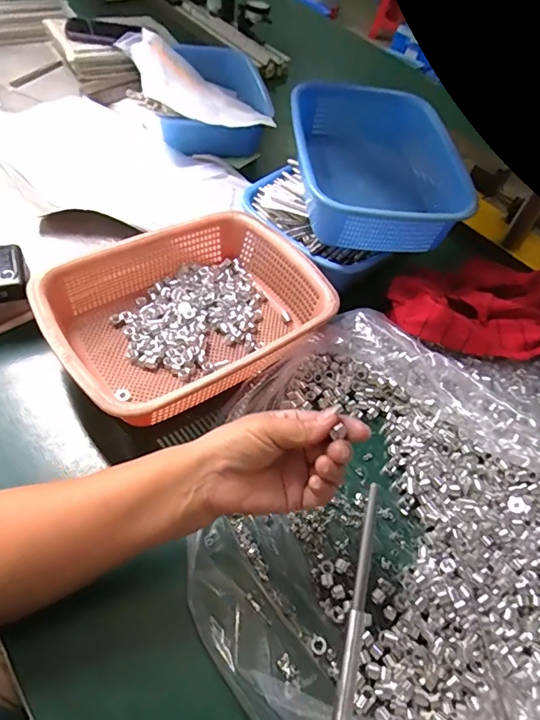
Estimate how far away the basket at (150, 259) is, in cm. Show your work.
Opposite edges: (65, 370), (303, 253)
Actual size ≈ 29.9 cm
Size in the image = sqrt((303 - 65)^2 + (370 - 253)^2) = 265 px
Focal length ≈ 460 px
Distance from the camera = focal length * actual size / size in the image = 460 * 29.9 / 265 = 51.9 cm
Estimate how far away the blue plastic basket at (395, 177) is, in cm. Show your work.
Opposite edges: (300, 171), (468, 172)
Actual size ≈ 22.5 cm
Size in the image = sqrt((468 - 300)^2 + (172 - 171)^2) = 168 px
Distance from the camera = focal length * actual size / size in the image = 460 * 22.5 / 168 = 61.6 cm
